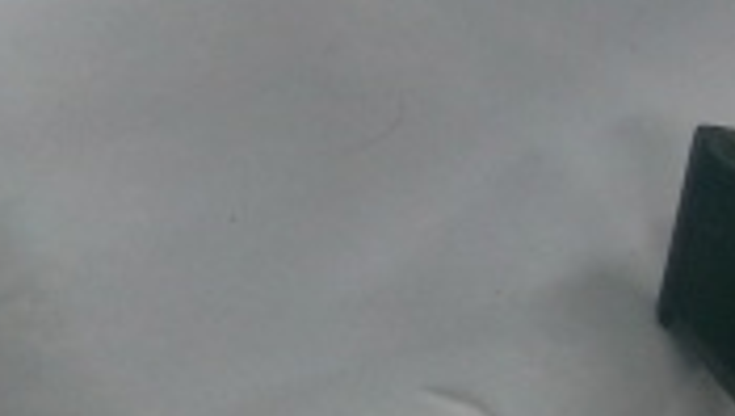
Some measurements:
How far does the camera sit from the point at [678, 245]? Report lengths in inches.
~3.9 in.
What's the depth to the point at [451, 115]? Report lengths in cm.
~11.5 cm.
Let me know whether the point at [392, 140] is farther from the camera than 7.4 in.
No.
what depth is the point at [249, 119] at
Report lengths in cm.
~11.1 cm.
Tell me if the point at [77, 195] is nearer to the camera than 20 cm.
Yes.
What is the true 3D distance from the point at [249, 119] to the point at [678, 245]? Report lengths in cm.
~5.0 cm.
